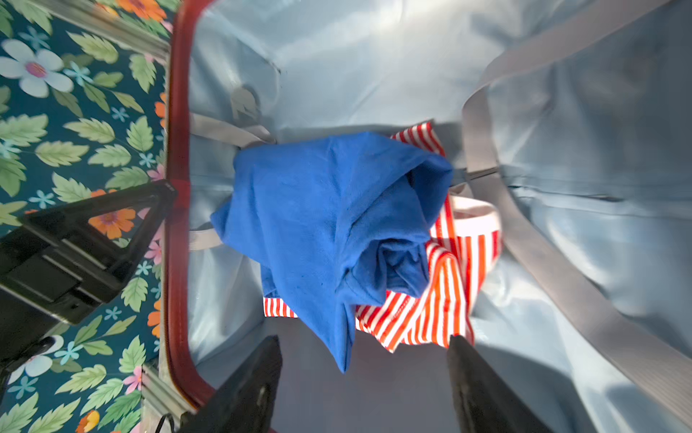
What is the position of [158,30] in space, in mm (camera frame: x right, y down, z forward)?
(-467, -387, 559)

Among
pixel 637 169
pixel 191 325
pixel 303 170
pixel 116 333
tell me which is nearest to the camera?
pixel 637 169

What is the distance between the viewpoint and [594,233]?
0.495ft

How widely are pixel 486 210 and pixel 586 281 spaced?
71 millimetres

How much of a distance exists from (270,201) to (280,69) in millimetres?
194

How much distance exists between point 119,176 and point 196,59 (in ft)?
1.568

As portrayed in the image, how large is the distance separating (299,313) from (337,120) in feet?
0.684

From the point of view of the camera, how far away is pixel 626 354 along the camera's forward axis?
0.445 feet

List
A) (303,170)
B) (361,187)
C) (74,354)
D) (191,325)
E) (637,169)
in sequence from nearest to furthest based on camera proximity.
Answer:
1. (637,169)
2. (361,187)
3. (303,170)
4. (191,325)
5. (74,354)

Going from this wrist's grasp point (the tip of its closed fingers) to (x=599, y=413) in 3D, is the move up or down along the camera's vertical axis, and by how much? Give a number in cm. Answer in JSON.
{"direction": "down", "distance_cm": 6.5}

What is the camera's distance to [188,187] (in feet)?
0.943

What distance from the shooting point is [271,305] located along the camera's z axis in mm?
327

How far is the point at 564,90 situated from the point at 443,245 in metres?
0.121

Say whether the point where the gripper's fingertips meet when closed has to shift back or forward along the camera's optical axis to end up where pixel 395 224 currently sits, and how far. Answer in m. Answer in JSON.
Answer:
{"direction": "forward", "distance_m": 0.079}

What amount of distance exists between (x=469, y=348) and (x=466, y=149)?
16.2cm

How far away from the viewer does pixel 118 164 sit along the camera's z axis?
565 millimetres

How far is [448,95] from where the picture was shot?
23.2 centimetres

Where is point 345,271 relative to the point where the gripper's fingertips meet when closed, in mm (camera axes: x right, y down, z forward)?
(-10, -8, 82)

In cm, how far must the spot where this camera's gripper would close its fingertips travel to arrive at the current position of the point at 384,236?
8.6

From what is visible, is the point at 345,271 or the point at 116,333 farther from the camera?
the point at 116,333

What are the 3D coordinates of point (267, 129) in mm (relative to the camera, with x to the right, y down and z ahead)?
(-132, -106, 344)

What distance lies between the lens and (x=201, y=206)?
298 mm

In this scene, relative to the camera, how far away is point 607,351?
143mm

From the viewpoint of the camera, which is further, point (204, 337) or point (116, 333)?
point (116, 333)

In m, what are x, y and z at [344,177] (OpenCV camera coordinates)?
(-0.015, -0.030, 0.241)

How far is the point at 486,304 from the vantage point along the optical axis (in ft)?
0.665

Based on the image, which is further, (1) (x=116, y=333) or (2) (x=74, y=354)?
(1) (x=116, y=333)
